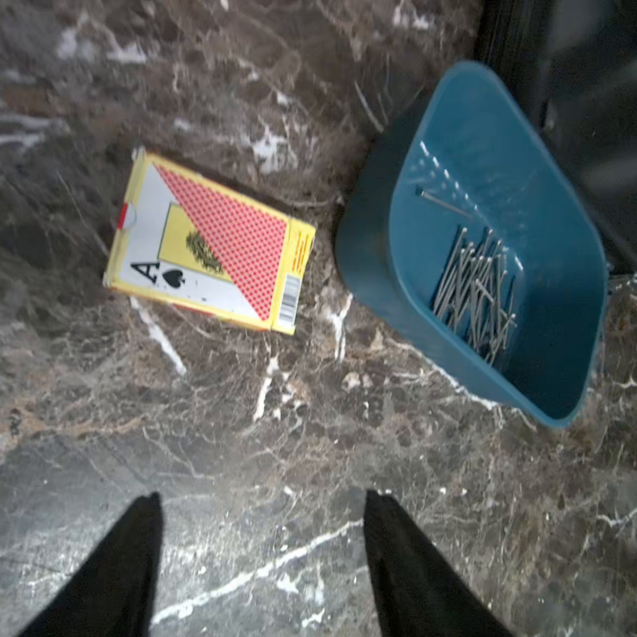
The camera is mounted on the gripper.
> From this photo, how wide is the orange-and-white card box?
around 65 mm
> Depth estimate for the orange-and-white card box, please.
around 191 mm
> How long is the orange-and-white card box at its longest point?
around 104 mm
